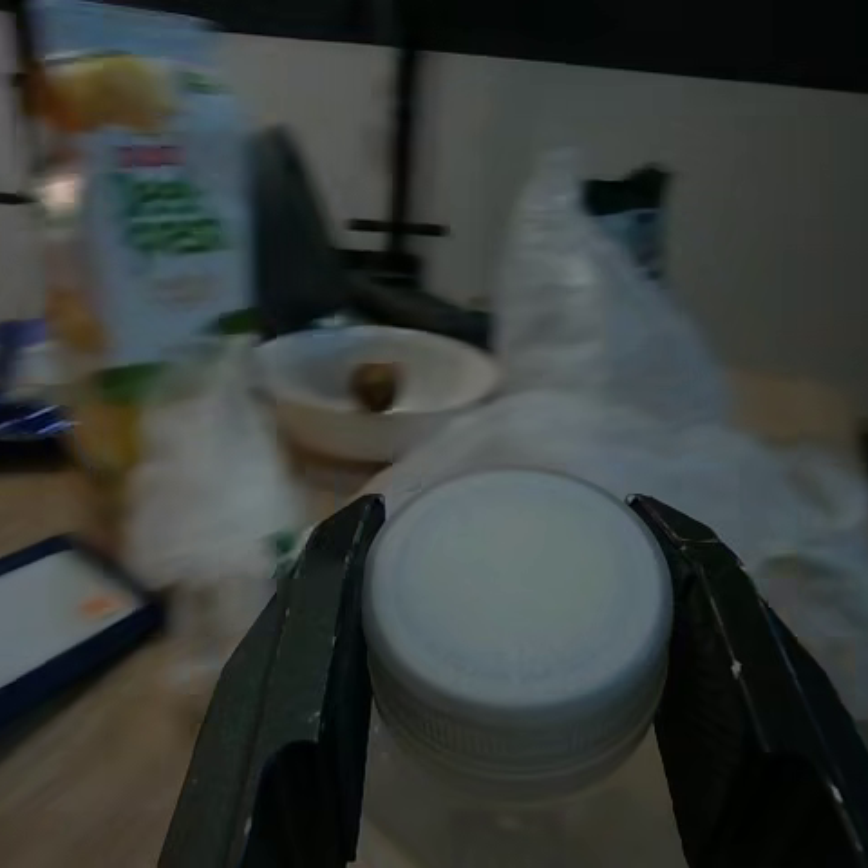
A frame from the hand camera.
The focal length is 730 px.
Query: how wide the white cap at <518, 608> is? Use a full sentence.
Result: Edge to edge, the white cap at <518, 608> spans 33 millimeters.
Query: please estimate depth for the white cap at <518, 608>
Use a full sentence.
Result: The camera sees the white cap at <518, 608> at a depth of 81 millimeters.
